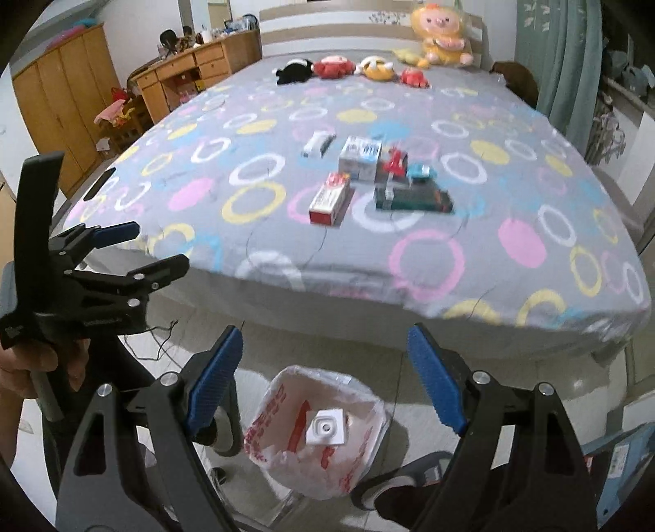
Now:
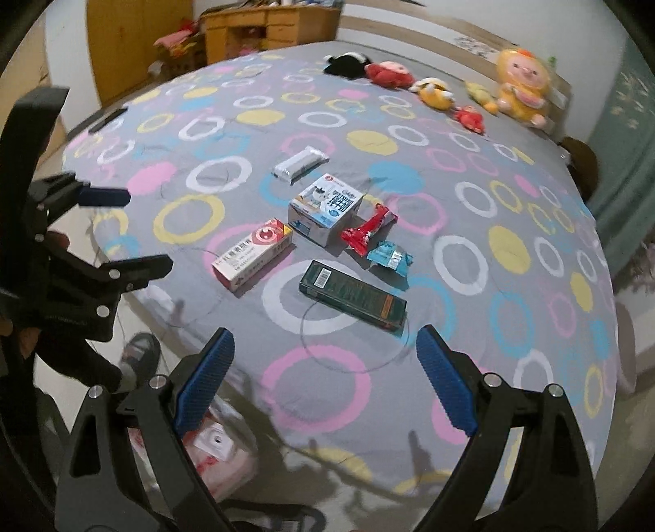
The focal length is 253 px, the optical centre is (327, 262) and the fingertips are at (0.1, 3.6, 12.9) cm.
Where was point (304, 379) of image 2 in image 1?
[417, 257]
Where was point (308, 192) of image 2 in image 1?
[345, 150]
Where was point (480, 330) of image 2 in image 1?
[502, 200]
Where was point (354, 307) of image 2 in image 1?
[420, 202]
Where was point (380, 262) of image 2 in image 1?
[416, 176]
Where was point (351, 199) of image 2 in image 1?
[376, 145]
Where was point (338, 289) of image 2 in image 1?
[403, 196]
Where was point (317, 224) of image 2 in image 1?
[364, 166]
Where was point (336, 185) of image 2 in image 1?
[361, 141]
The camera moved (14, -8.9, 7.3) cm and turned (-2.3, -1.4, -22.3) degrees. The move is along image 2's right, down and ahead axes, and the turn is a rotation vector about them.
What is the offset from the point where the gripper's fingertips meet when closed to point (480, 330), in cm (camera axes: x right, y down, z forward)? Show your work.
Match in image 1: (502, 200)
Lens distortion: too large to triangulate
Estimated depth ≈ 28.2 cm
Right of the camera ≈ 20.4 cm
Down from the camera ≈ 9.0 cm
From the fingertips = (right, down, depth) - fingertips = (20.4, 9.0, 28.2) - (0.1, 3.6, 12.9) = (20.3, 5.4, 15.3) cm
Between the fingers? no
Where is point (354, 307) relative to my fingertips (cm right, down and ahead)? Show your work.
Match in image 1: (420, 202)
Lens distortion: too large to triangulate
Estimated depth ≈ 26.3 cm
Right of the camera = (x - centre x) · depth / focal length = (354 - 327) · 26.3 / 253 = 2.8 cm
Down from the camera = (y - centre y) · depth / focal length = (307 - 262) · 26.3 / 253 = 4.7 cm
From the fingertips = (right, down, depth) - fingertips = (2.8, 4.7, 26.3) - (0.1, 3.6, 12.9) = (2.7, 1.1, 13.4) cm
Between the fingers? no
